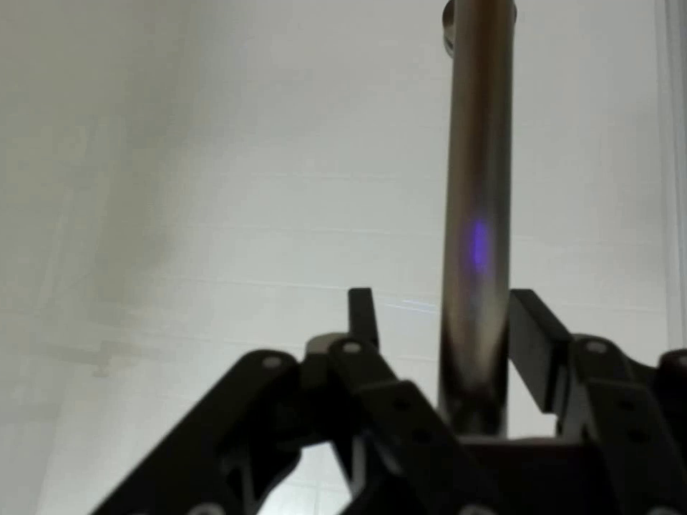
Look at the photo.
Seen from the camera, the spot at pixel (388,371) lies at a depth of 11.6 centimeters.
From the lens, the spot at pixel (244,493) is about 9.6 centimeters away.
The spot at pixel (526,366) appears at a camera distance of 15.3 centimeters.
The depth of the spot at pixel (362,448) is 10.3 centimeters.
